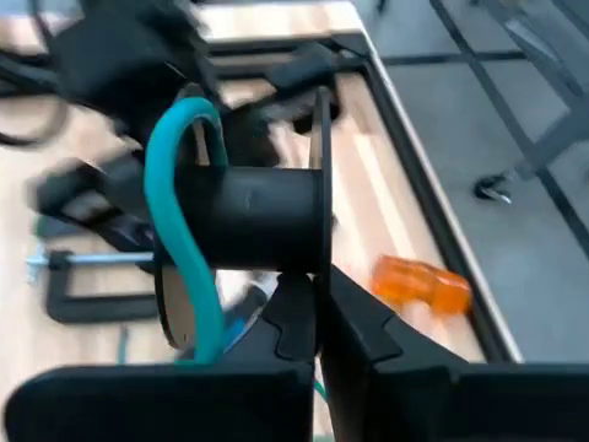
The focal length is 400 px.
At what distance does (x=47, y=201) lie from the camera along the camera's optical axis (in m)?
0.22

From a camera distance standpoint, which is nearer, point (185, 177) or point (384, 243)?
point (185, 177)

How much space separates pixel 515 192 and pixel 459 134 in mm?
328

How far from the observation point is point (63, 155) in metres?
0.50

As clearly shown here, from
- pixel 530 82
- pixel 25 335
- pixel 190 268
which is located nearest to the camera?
pixel 190 268

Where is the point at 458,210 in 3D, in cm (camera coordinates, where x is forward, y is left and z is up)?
(153.2, -61.4, 4.0)

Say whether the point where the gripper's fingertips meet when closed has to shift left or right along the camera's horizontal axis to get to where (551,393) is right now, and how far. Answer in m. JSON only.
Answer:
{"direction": "right", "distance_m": 0.018}

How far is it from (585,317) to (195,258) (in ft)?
5.52

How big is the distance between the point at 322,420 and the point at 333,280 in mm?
360

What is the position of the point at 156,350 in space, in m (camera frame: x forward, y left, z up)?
(0.408, 0.145, -0.135)

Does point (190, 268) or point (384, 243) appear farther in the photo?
point (384, 243)

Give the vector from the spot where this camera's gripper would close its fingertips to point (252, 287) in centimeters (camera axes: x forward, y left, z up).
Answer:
(31.8, 5.0, -5.4)

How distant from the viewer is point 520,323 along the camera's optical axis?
4.414 ft

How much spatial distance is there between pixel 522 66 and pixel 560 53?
0.85 m

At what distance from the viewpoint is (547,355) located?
1306 millimetres

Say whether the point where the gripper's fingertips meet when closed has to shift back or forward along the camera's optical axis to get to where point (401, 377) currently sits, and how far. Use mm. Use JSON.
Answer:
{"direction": "back", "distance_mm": 57}

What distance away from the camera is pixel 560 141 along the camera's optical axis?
127.4 centimetres

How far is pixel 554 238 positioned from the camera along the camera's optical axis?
1.53 m

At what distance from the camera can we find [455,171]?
5.337ft

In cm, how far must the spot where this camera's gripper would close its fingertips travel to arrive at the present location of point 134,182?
13.5

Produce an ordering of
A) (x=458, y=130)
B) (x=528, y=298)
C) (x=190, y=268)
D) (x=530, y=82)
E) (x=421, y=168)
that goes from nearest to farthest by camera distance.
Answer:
(x=190, y=268) → (x=421, y=168) → (x=528, y=298) → (x=458, y=130) → (x=530, y=82)

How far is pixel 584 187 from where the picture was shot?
1687mm

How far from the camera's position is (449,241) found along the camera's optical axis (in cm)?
50.7

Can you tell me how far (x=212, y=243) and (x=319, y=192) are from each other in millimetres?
32

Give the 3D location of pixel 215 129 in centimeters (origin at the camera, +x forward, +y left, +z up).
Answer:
(11.3, 2.3, 2.6)

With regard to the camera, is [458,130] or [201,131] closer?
[201,131]

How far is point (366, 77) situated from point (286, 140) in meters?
0.19
